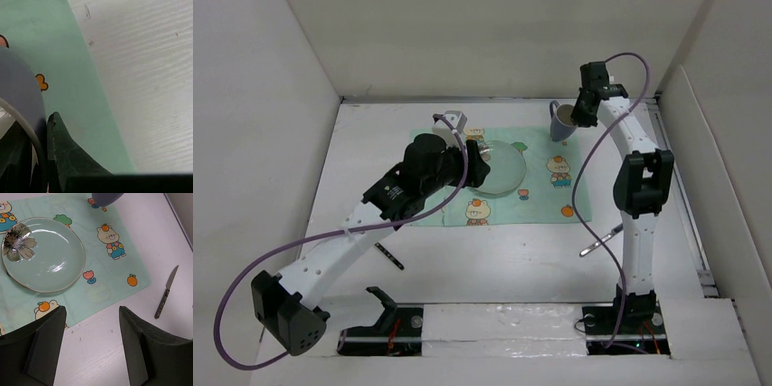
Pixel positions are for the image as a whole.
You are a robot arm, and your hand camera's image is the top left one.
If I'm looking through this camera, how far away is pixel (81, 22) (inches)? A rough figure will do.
9in

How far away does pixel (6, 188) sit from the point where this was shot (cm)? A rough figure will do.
6cm

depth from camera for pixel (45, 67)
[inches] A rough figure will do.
9in

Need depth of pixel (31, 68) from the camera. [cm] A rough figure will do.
24cm

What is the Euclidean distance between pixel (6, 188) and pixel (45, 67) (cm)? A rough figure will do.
18cm

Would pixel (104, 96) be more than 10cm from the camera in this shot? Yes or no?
yes

